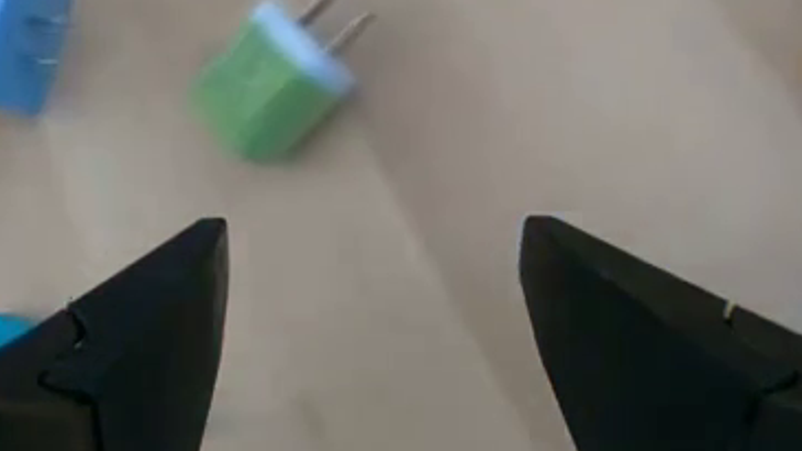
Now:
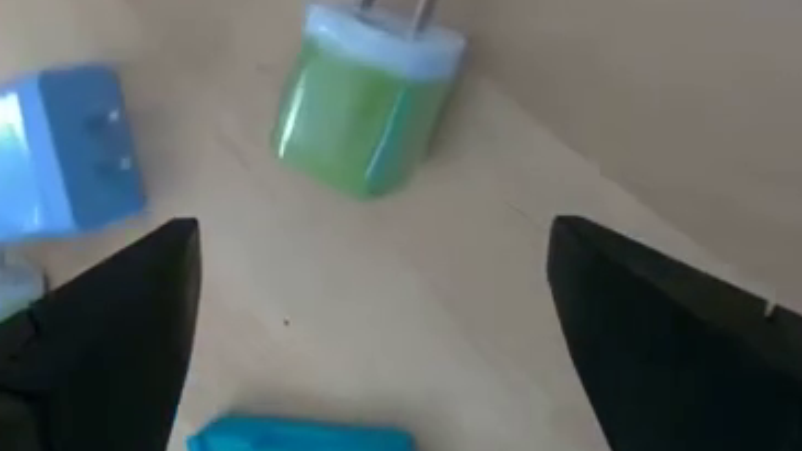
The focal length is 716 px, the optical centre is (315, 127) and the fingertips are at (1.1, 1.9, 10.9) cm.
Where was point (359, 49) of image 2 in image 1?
[286, 41]
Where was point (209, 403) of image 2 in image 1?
[1, 301]
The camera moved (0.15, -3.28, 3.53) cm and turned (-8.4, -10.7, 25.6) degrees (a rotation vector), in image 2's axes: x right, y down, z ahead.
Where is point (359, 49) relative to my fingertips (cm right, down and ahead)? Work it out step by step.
Match in image 1: (286, 41)
Lens distortion: small
With the camera's turn undone = (286, 41) rotated by (8.4, 10.7, -25.6) degrees = (358, -74)
Parallax in y = -74 - 49 = -123 px
Pixels from centre = -74 - 127 = -201 px
Depth = (focal length * move down - pixels from centre * move ahead) / parallax = (716 * (-3.28) - (-201) * 3.53) / (-123) = (-2348.48 - (-709.53)) / (-123) = -1638.95 / (-123) = 13.3 cm
Right of the camera = (x - centre x) * depth / focal length = (359 - 315) * 13.3 / 716 = 0.8 cm
Down from the camera = (y - centre y) * depth / focal length = (49 - 127) * 13.3 / 716 = -1.4 cm
From the fingertips = (right, down, depth) - fingertips = (0.8, -1.4, 13.3) - (1.1, 1.9, 10.9) = (-0.3, -3.3, 2.4) cm
Between the fingers? no
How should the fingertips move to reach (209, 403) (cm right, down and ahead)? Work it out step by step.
Match in image 1: (1, 301)
Lens distortion: small
With the camera's turn undone = (1, 301) rotated by (8.4, 10.7, -25.6) degrees = (227, 270)
Parallax in y = 270 - 403 = -133 px
Pixels from centre = 270 - 127 = 143 px
Depth = (focal length * move down - pixels from centre * move ahead) / parallax = (716 * (-3.28) - 143 * 3.53) / (-133) = (-2348.48 - 504.79) / (-133) = -2853.27 / (-133) = 21.5 cm
Right of the camera = (x - centre x) * depth / focal length = (209 - 315) * 21.5 / 716 = -3.2 cm
Down from the camera = (y - centre y) * depth / focal length = (403 - 127) * 21.5 / 716 = 8.3 cm
From the fingertips = (right, down, depth) - fingertips = (-3.2, 8.3, 21.5) - (1.1, 1.9, 10.9) = (-4.3, 6.4, 10.6) cm
Between the fingers? no
